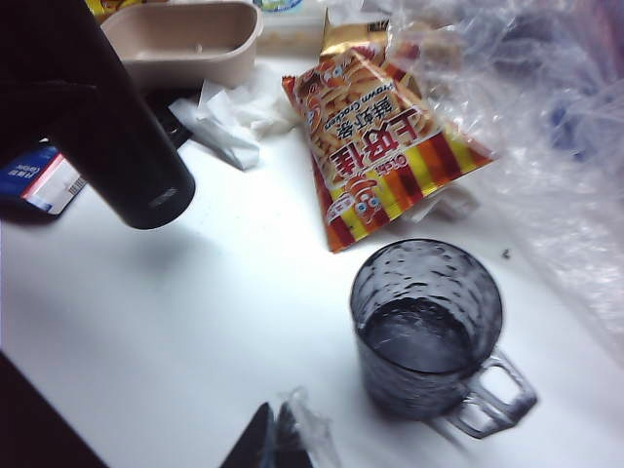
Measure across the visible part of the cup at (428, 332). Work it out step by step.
Actual span ~ 12.4 cm
Edge pixels: (396, 242), (465, 432)
Apparent span = sqrt((465 - 396)**2 + (432 - 242)**2) = 202 px
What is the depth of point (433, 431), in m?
0.28
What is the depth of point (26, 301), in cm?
36.8
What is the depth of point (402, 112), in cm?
34.9
